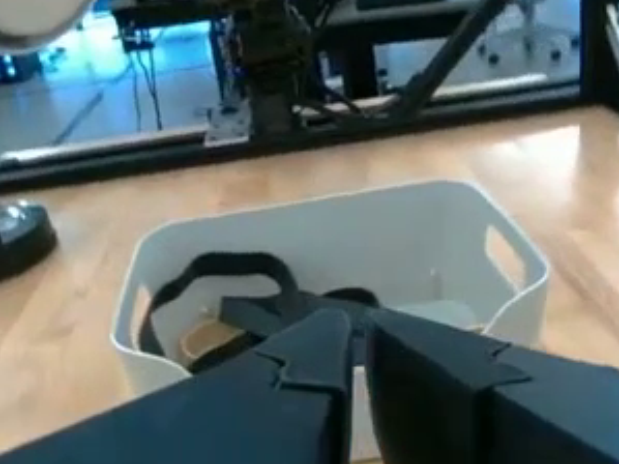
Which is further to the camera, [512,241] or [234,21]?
[234,21]

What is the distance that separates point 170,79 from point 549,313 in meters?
3.071

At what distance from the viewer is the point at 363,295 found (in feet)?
1.374

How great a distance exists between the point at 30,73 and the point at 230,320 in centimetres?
470.1

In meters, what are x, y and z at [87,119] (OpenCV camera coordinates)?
(-1.182, -0.601, 3.515)

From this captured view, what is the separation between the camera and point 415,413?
81 millimetres

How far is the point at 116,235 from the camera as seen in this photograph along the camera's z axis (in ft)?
1.967

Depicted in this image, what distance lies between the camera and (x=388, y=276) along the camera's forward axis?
421 millimetres

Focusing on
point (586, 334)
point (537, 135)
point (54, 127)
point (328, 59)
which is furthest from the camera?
point (54, 127)

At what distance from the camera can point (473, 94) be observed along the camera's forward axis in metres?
0.788

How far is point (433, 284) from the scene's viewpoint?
1.391 ft

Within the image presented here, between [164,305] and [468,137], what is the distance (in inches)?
17.14

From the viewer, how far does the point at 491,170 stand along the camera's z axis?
615 millimetres

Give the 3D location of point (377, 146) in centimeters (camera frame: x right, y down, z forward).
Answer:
(7.3, -9.3, 72.8)

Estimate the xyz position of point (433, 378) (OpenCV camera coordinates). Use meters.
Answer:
(0.014, 0.016, 0.075)

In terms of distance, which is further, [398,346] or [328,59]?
[328,59]

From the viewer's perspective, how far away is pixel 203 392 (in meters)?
0.064

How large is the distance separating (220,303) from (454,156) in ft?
1.122

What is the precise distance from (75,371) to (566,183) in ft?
1.355

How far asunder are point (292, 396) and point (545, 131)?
27.06 inches

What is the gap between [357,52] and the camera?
1203 mm

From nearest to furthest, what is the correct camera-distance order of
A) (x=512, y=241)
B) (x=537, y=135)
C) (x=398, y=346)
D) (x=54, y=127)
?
(x=398, y=346)
(x=512, y=241)
(x=537, y=135)
(x=54, y=127)

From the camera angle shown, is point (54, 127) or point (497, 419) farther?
point (54, 127)
